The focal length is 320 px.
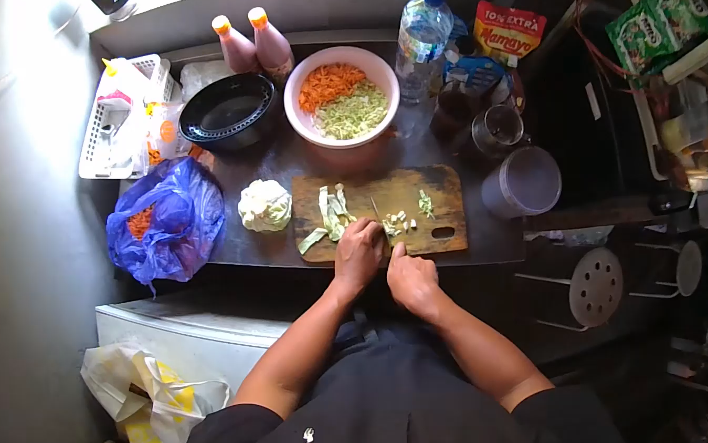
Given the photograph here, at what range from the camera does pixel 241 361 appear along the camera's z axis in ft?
1.850

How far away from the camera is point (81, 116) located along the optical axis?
1.728 ft

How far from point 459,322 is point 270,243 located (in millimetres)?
411

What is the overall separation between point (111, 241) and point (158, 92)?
348 mm

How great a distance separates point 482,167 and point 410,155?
181mm

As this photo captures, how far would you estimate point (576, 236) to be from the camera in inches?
39.76

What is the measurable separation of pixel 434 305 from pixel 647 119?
0.529 meters

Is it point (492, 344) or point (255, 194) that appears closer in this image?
point (492, 344)

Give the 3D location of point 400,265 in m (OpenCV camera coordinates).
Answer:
(0.081, 0.077, 0.555)

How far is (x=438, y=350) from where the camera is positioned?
18.40 inches

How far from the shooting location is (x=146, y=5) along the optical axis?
48.6 cm

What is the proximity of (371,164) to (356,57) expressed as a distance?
0.237 metres

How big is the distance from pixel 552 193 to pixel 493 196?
14.5 cm

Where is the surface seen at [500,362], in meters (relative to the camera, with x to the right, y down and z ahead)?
(0.204, 0.201, 0.387)

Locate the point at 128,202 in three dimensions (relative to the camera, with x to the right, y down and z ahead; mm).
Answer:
(-484, -29, 568)

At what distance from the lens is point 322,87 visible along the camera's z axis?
0.644 m

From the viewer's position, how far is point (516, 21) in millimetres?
457

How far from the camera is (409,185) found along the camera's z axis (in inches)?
25.65

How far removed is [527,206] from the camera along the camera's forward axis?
0.515 meters

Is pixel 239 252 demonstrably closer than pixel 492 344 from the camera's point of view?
No
